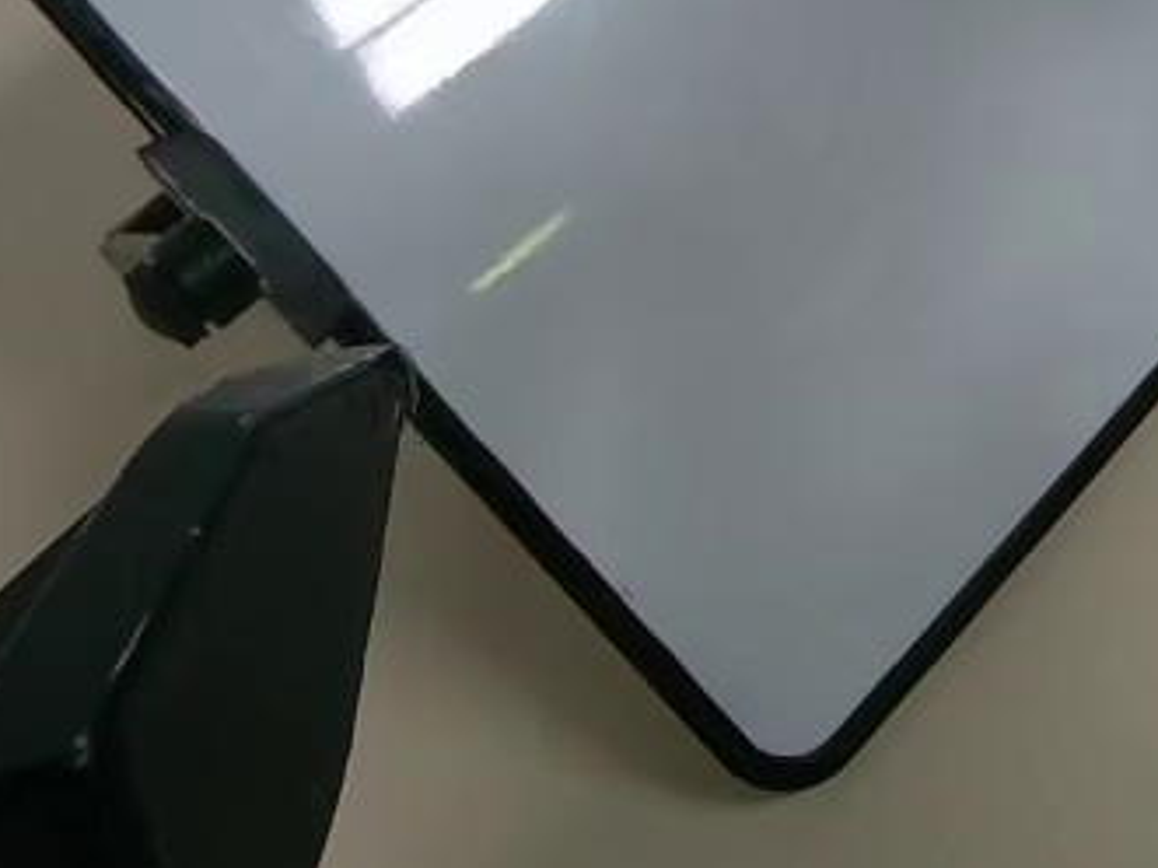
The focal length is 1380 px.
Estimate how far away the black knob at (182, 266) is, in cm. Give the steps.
Actual span ~ 1.1 cm
Opposite edges: (134, 311), (220, 233)
Apparent span = sqrt((220 - 134)**2 + (311 - 233)**2) = 116 px
Depth = focal length * actual span / apparent span = 1380 * 1.1 / 116 = 13.1 cm
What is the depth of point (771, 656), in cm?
15.2
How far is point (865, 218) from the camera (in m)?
0.165
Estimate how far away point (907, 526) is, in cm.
16.1
